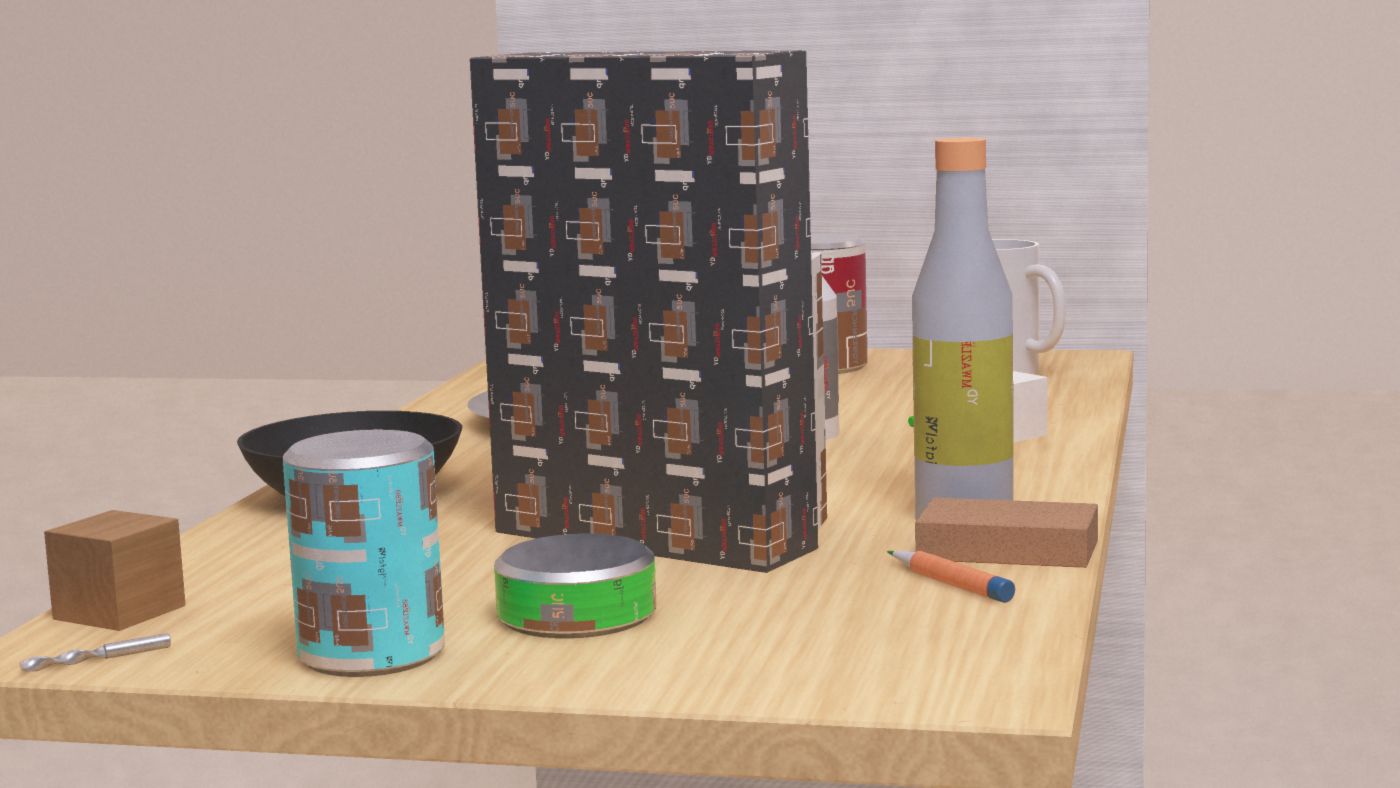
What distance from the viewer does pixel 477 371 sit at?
1.847m

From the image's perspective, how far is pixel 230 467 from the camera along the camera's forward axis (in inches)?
208.78

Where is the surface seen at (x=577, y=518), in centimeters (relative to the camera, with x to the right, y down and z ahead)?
(-7.3, 7.4, 127.2)

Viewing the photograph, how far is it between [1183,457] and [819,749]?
4236 mm

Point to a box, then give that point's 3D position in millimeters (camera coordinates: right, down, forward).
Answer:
(650, 299), at (-28, -54, 1213)

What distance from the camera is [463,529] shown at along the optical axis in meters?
1.322

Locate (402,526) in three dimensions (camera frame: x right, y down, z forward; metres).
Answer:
(-0.145, 0.065, 1.039)

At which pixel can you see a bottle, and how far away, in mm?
(962, 342), 1256 mm

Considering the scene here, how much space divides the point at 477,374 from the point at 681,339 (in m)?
0.653

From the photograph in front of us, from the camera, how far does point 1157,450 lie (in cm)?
514.1

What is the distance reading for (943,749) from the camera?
0.956m

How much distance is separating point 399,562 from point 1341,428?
4.608m

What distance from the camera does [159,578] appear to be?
45.66 inches

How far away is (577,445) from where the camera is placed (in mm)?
1262

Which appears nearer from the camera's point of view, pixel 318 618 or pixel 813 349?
pixel 318 618

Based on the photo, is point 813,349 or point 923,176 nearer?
point 813,349

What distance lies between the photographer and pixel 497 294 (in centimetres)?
127.5

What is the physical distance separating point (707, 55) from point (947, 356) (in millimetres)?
236

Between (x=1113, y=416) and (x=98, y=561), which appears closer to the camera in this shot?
(x=98, y=561)
